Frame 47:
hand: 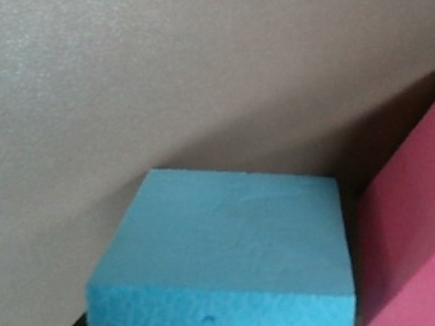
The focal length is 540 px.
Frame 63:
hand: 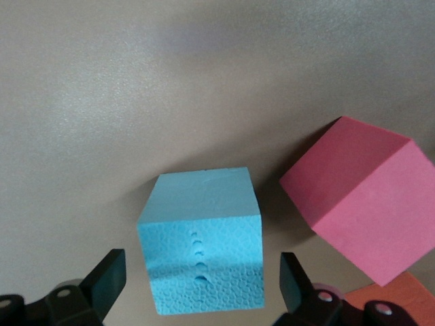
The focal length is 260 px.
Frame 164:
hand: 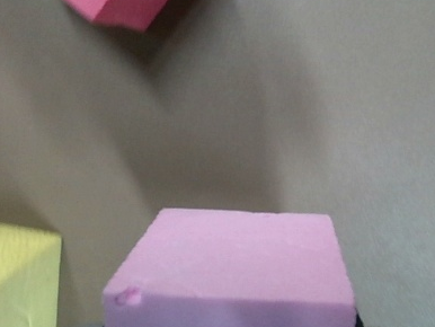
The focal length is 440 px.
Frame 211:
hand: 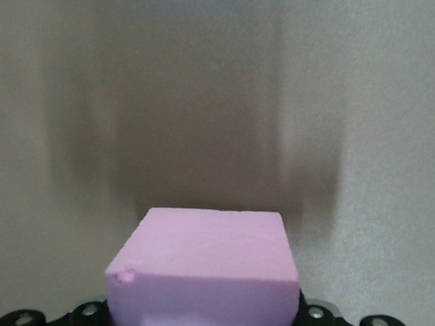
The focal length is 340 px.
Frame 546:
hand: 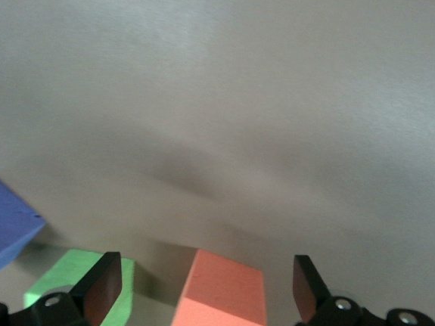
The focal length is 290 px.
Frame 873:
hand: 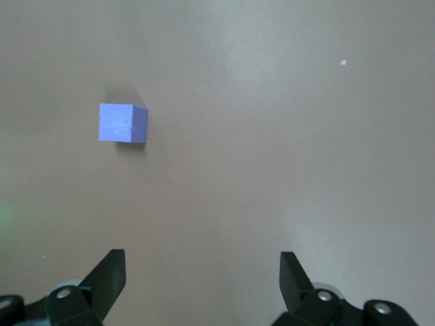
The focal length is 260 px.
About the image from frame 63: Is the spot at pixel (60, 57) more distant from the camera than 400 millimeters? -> no
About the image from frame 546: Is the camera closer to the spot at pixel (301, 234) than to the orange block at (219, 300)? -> no
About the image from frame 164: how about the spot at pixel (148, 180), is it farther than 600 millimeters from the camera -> no
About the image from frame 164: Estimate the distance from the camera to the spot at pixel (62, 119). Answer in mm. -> 241 millimeters
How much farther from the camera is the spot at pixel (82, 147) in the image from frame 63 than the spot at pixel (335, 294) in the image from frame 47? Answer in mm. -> 53 millimeters
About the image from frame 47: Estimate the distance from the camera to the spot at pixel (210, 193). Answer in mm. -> 160 millimeters
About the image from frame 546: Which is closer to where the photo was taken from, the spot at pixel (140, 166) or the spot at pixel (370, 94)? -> the spot at pixel (370, 94)
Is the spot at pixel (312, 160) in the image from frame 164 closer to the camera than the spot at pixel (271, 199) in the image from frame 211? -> no
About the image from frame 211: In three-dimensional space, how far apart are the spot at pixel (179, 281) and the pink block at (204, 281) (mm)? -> 8 millimeters
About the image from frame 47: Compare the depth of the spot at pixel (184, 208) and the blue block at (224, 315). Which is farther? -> the spot at pixel (184, 208)
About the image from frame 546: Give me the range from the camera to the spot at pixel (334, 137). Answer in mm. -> 220 millimeters
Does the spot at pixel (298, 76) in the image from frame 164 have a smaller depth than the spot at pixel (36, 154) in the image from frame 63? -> no
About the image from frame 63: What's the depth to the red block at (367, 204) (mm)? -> 125 millimeters
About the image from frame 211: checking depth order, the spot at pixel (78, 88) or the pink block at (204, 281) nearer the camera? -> the pink block at (204, 281)
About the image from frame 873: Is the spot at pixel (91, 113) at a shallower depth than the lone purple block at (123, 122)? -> no
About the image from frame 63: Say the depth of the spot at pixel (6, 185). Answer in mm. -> 177 millimeters
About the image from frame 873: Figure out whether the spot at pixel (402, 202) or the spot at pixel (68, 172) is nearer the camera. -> the spot at pixel (402, 202)
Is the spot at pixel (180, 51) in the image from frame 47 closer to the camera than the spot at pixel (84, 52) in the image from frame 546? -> yes
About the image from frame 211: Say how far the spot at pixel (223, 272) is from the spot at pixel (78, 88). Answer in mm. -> 117 millimeters
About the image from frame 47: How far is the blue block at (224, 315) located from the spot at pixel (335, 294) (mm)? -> 25 millimeters
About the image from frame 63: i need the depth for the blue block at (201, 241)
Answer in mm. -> 125 millimeters
